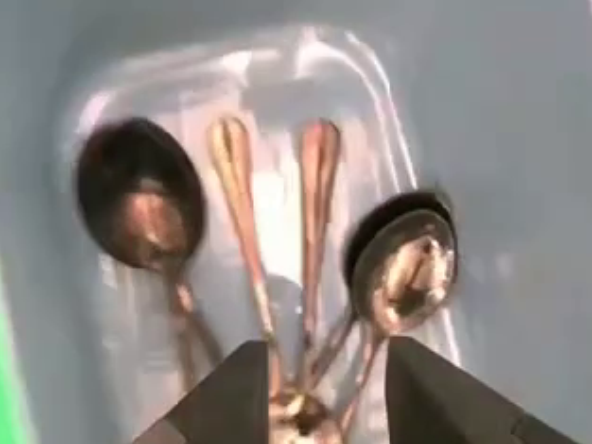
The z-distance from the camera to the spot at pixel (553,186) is 216 millimeters.
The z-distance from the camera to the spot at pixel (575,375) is 216 millimeters.
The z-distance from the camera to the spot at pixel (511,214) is 241 millimeters.
